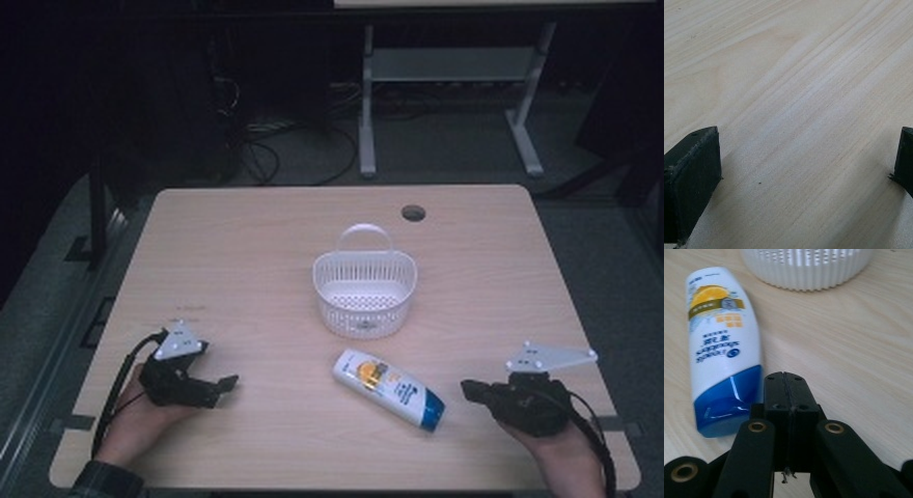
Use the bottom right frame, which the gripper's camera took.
- the bottle at x=719, y=347 width across: 54 mm
- sensor-to-bottle at x=719, y=347 distance: 165 mm
